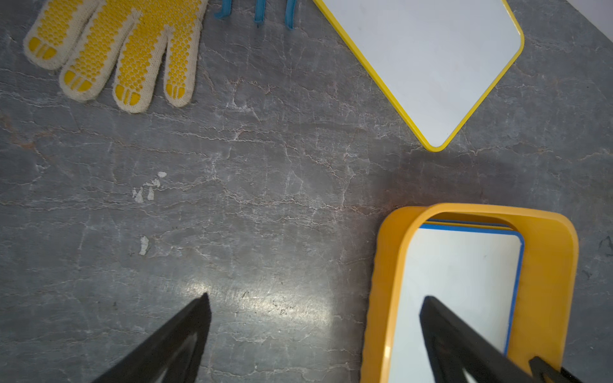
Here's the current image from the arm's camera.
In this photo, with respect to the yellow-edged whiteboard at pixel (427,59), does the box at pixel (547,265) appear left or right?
right
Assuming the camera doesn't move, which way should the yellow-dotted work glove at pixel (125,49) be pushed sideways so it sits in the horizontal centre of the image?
right
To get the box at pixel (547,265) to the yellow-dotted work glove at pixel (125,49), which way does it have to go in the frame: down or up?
up
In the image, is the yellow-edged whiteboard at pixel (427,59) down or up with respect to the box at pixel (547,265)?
up
